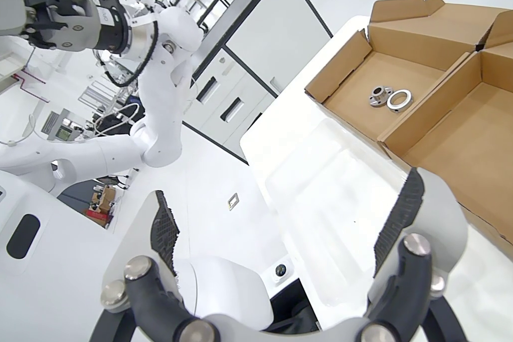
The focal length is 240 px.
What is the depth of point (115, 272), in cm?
8.0
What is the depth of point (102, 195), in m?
4.423
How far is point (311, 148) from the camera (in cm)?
62.5
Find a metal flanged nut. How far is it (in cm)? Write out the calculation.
Position in the image: (390, 106)
Edge pixels: (388, 107), (410, 92)
Span in the image = sqrt((410 - 388)**2 + (107 - 92)**2) = 27 px
Physical span ~ 5.7 cm
Depth = focal length * physical span / span in the image = 240 * 5.7 / 27 = 50.7 cm
